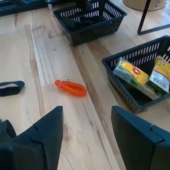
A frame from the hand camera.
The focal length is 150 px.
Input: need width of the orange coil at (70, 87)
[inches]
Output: My estimate is 0.9 in.
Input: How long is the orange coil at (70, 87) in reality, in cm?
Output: It comes to about 6.8 cm.
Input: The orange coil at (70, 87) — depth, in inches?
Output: 11.8 in.
